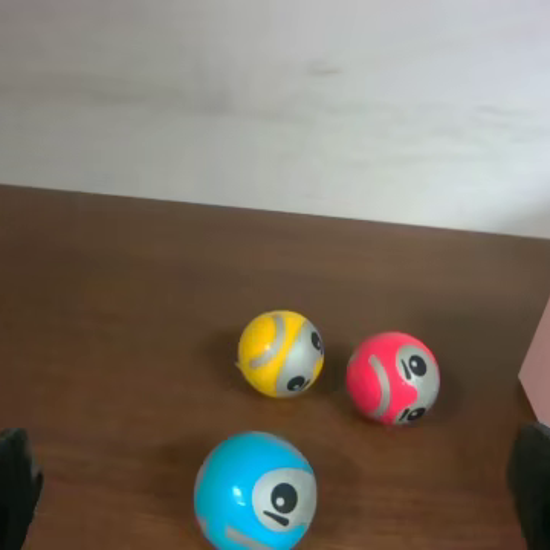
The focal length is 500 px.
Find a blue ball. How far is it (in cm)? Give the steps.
Pixel: (254, 482)
Edges: (196, 490), (315, 490)
Span in pixels = 315 − 196 = 119 px
Physical span ≈ 5.5 cm
Distance = focal length × physical span ÷ span in pixels = 500 × 5.5 ÷ 119 = 23.1 cm
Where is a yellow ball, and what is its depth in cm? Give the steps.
Pixel: (281, 344)
Edges: (281, 310), (281, 396)
Span in pixels = 396 − 310 = 86 px
Physical span ≈ 5.7 cm
Distance = focal length × physical span ÷ span in pixels = 500 × 5.7 ÷ 86 = 33.1 cm
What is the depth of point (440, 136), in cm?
58.2
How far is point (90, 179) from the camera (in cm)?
66.8
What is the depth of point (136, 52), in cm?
58.3
